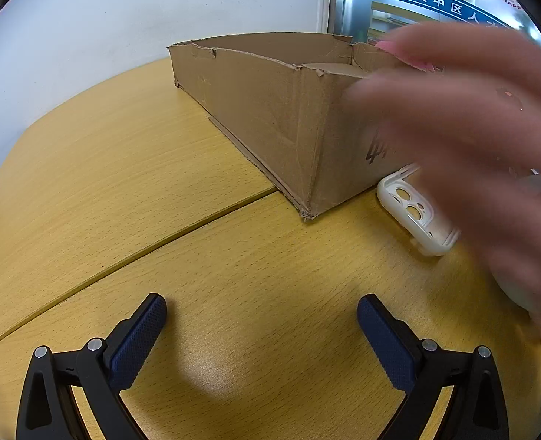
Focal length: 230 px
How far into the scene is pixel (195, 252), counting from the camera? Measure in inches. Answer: 5.0 in
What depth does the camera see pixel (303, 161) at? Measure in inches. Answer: 4.8 in
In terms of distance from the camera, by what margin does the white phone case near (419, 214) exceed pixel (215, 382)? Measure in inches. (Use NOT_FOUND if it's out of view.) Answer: 2.6 in
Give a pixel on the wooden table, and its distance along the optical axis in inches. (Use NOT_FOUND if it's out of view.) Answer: (228, 269), 4.7 in
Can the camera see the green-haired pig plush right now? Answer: Nope
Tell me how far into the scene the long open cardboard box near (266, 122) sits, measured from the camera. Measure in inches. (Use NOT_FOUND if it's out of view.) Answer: 5.4 in
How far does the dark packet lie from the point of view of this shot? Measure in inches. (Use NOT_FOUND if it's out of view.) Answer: NOT_FOUND
